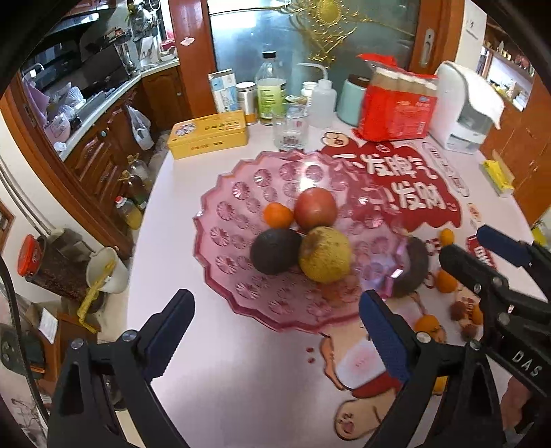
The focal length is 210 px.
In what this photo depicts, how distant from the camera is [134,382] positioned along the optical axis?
43 mm

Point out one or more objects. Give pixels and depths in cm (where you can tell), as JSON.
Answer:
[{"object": "red package", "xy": [395, 103], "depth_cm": 36.7}, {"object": "small orange", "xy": [277, 215], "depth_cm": 29.6}, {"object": "white appliance", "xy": [464, 110]}, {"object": "yellow pear", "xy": [325, 254], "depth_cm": 23.6}, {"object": "yellow tin", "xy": [208, 138], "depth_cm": 41.9}, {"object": "red apple", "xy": [315, 208], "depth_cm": 27.7}]

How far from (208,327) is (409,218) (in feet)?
1.26

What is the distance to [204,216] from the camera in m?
0.27

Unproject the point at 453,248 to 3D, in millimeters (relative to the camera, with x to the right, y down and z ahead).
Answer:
(110, 9, 96)

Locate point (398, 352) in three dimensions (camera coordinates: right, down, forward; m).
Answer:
(0.049, 0.047, 0.063)

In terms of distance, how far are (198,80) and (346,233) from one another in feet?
1.72

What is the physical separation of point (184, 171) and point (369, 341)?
1.515ft

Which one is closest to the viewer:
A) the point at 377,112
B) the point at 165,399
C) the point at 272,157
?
the point at 165,399

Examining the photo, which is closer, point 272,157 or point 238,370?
point 238,370

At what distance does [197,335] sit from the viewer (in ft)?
0.81

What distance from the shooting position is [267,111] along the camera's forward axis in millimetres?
457

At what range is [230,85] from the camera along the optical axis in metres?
0.45

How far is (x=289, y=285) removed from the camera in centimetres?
26.7

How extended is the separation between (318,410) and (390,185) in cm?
41.9

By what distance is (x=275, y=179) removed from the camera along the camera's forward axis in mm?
340

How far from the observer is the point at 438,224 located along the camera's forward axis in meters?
0.33

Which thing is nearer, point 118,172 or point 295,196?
point 295,196
